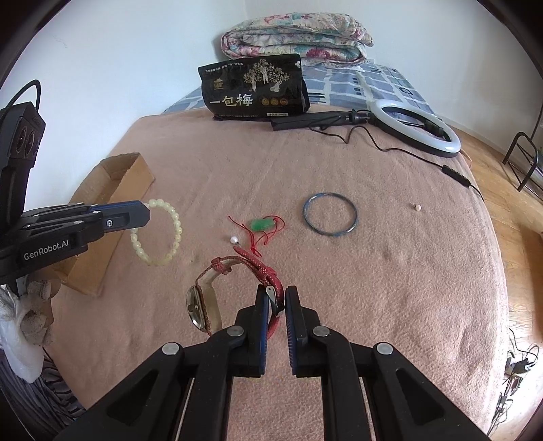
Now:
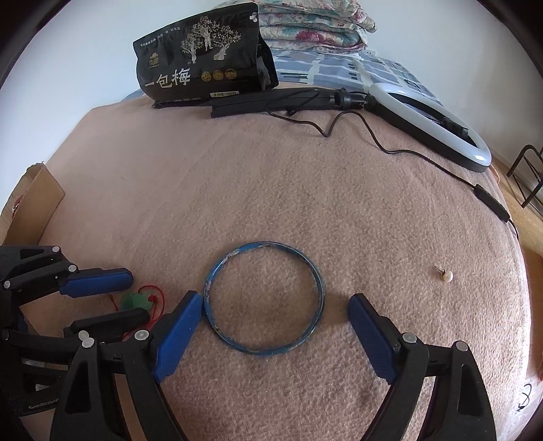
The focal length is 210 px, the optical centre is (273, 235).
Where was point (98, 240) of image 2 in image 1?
[218, 199]
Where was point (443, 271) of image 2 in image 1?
[415, 205]
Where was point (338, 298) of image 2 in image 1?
[364, 212]
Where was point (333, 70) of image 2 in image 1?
[342, 87]
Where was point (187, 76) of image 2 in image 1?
[250, 100]
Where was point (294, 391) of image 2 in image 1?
[354, 250]
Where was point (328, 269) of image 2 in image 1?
[357, 202]
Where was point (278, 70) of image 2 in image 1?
hidden
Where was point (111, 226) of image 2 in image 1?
[227, 191]
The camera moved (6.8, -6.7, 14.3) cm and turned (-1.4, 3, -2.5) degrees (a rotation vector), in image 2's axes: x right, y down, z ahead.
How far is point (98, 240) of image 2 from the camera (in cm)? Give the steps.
Match in image 1: (218, 199)
Lens distortion: too large to triangulate
Depth ≈ 14.1 cm
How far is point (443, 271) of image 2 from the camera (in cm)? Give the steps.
Match in image 1: (415, 205)
Lens distortion: too large to triangulate
Depth ≈ 11.5 cm
